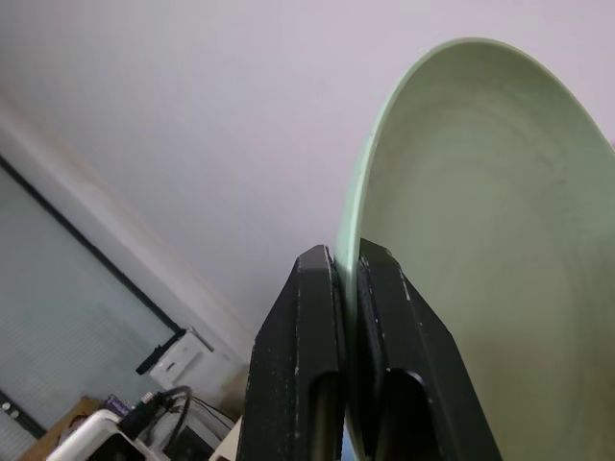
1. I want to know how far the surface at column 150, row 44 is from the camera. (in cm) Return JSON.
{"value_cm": 91.5}
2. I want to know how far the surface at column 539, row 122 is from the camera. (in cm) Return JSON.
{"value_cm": 16.5}
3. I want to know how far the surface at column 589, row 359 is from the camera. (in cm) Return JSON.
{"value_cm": 16.4}
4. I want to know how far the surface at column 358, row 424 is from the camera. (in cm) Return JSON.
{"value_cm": 7.0}
